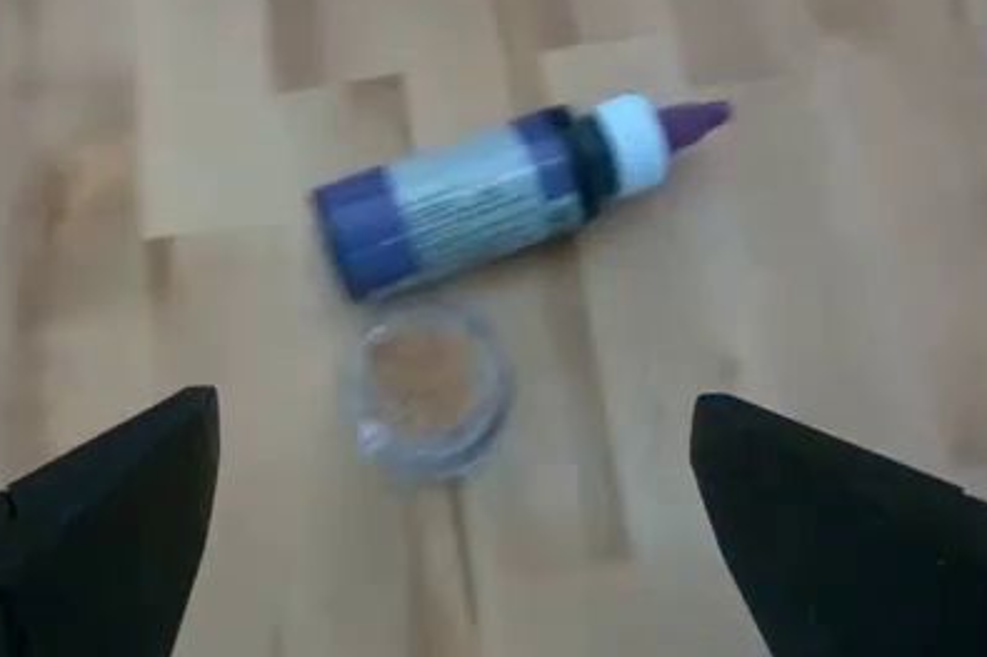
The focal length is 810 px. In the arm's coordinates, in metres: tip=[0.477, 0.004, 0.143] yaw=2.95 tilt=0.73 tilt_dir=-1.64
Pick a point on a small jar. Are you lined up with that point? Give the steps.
Small jar: at (431, 385)
Spot straight below the gripper: (472, 515)
Gap right in the picture ≈ -0.007 m
Gap up in the picture ≈ 0.022 m
Picture right, in the arm's axes = (cos(yaw), sin(yaw)) = (cos(2.95), sin(2.95)) = (-0.982, 0.190)
Picture up, in the arm's axes = (-sin(yaw), cos(yaw)) = (-0.190, -0.982)
Move = gap right × picture right + gap up × picture up = -0.007 × (-0.982, 0.190) + 0.022 × (-0.190, -0.982) = (0.003, -0.023) m
Goal = tip + move = (0.477, 0.004) + (0.003, -0.023) = (0.480, -0.019) m
Length of the move = √(0.003² + (-0.023)²) = 0.023 m
Lined up (within 0.02 m)? 0.023 ≥ 0.02, so no
